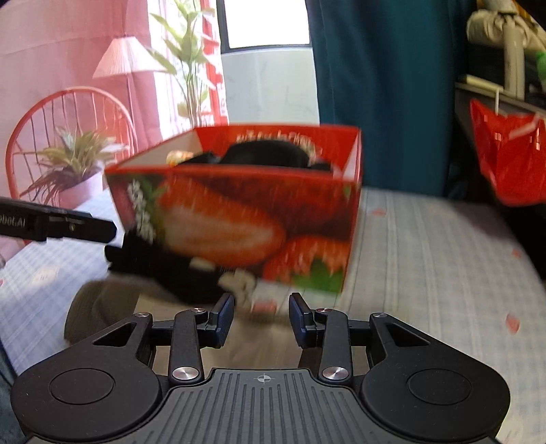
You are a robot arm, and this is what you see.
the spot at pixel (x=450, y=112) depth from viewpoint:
32.3 centimetres.
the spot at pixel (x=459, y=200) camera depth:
42.1 centimetres.
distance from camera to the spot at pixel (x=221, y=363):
17.9 centimetres.
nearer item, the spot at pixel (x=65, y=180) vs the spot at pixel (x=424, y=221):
The spot at pixel (x=424, y=221).
